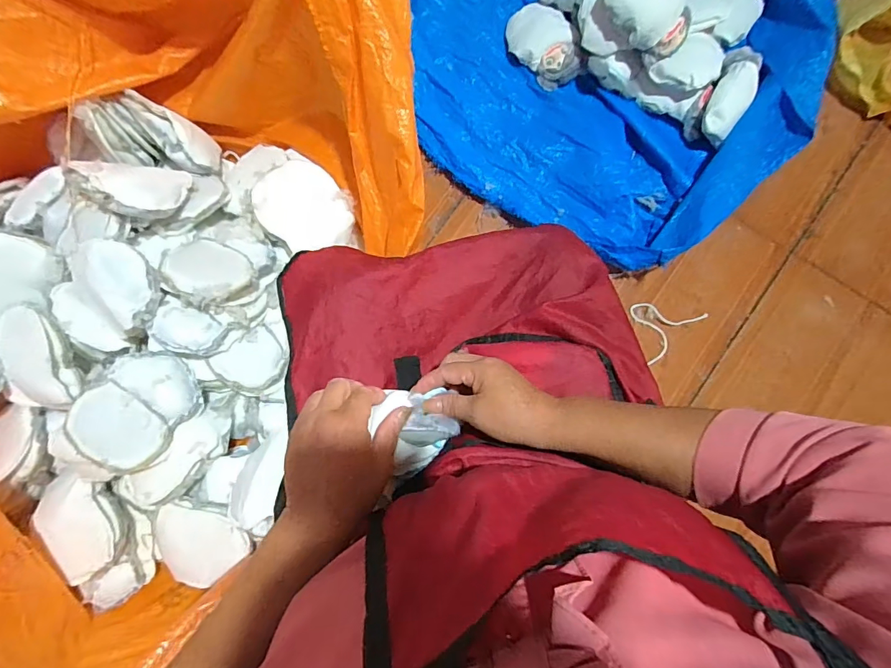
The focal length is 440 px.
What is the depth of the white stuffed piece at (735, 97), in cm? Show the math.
Endpoints: (751, 49), (712, 145)
Real span ≈ 19.1 cm
Span in pixels = √((751 − 712)² + (145 − 49)²) = 104 px
Distance from the camera = focal length × real span ÷ span in pixels = 440 × 19.1 ÷ 104 = 80.8 cm
